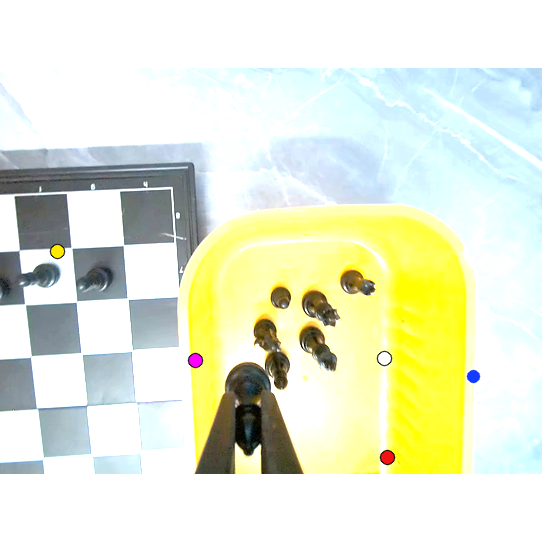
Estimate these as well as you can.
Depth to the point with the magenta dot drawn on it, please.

Around 14.9 centimeters.

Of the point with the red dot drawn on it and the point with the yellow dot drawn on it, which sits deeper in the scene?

The point with the red dot drawn on it.

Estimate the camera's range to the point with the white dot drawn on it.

Around 21.9 centimeters.

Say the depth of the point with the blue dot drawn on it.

Around 15.9 centimeters.

